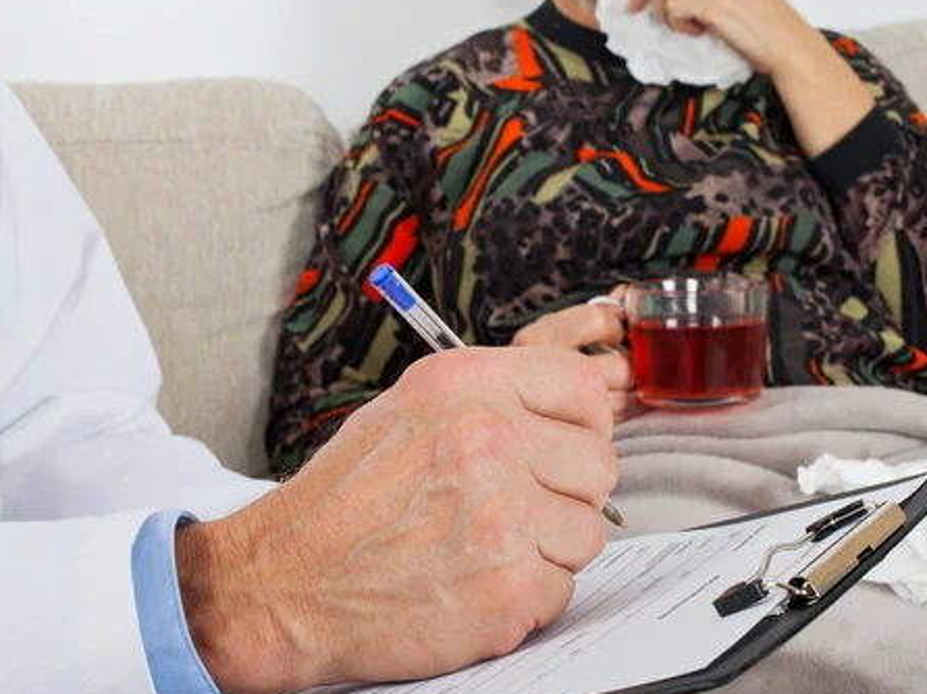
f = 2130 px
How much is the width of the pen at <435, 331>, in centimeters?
0.9

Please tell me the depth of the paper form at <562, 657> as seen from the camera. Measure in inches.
24.2

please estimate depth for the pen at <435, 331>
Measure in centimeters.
71.1

